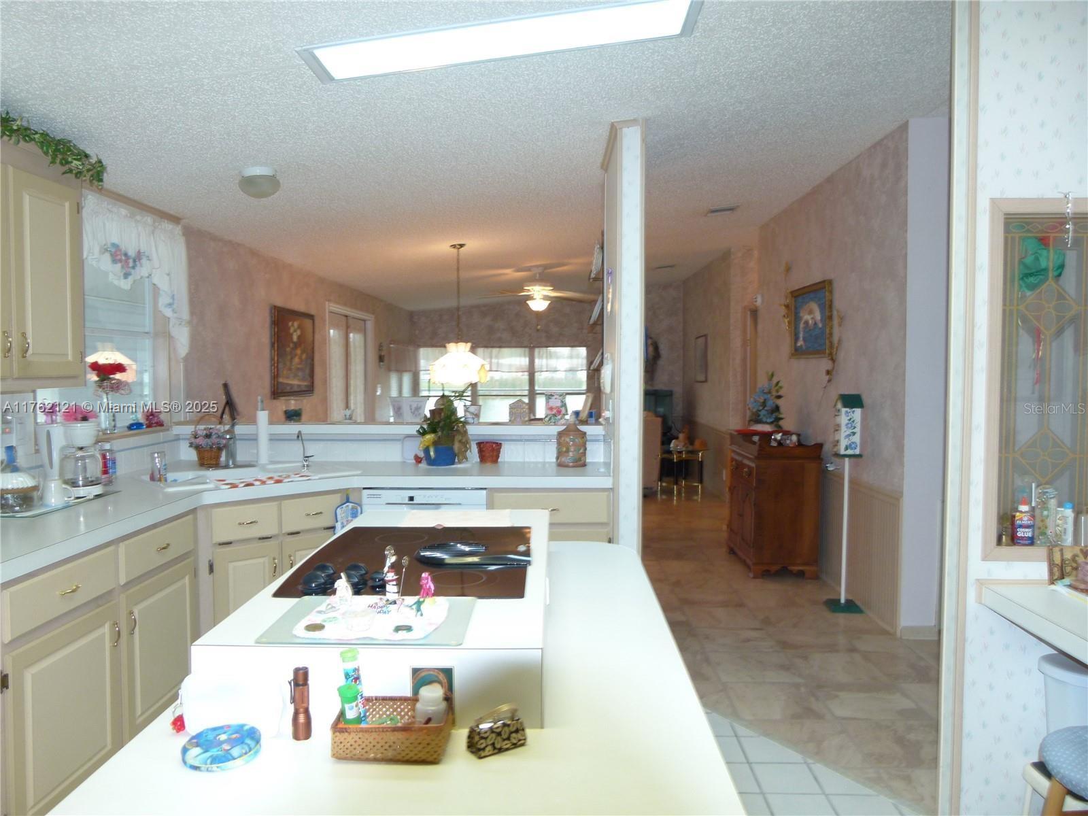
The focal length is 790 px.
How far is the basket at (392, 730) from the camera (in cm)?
136.0
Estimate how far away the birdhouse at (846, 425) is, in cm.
475.9
